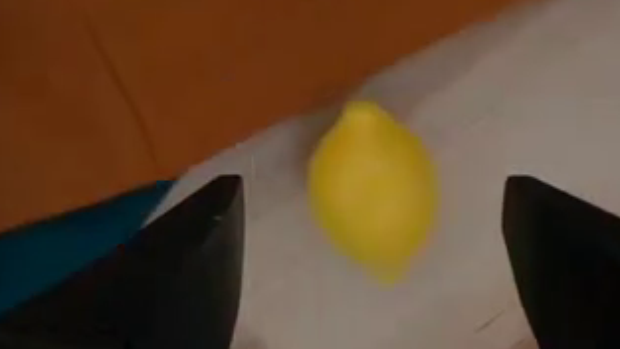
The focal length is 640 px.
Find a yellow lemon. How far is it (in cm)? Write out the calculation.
Position in the image: (369, 179)
Endpoints: (335, 245), (413, 133)
Apparent size = sqrt((413 - 335)^2 + (245 - 133)^2) = 136 px
True size ≈ 4.4 cm
Depth = focal length * true size / apparent size = 640 * 4.4 / 136 = 20.7 cm
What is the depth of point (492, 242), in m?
0.249
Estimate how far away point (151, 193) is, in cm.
21.8
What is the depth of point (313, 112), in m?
0.226
